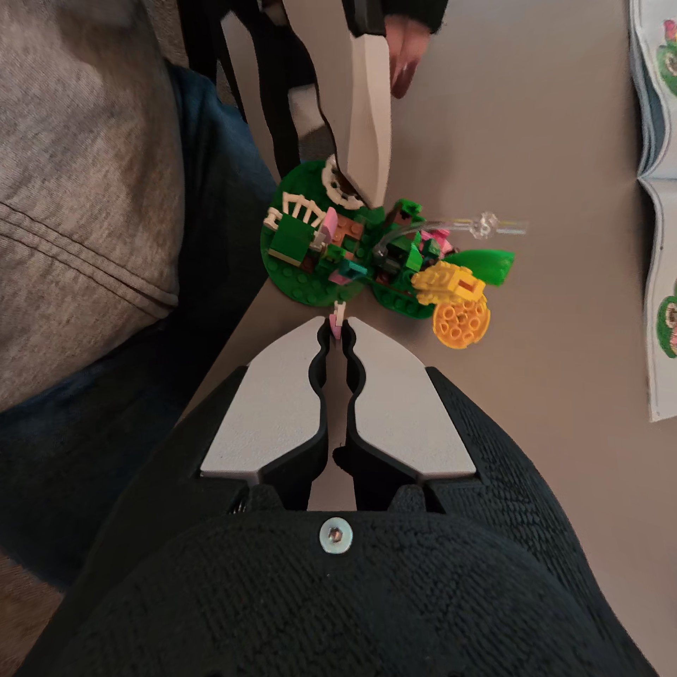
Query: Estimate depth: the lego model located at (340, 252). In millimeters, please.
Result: The lego model located at (340, 252) lies at roughly 135 millimeters from the camera.
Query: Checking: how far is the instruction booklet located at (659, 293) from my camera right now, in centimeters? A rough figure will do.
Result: From the lens, the instruction booklet located at (659, 293) is about 23 centimeters away.
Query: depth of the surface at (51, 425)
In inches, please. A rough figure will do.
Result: The surface at (51, 425) has a depth from the camera of 9 inches.
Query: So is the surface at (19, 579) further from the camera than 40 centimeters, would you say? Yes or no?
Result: yes
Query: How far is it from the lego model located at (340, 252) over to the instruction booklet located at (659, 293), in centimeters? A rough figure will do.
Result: The real-world distance between the lego model located at (340, 252) and the instruction booklet located at (659, 293) is approximately 27 centimeters.
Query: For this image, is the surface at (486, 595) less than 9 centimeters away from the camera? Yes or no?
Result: yes
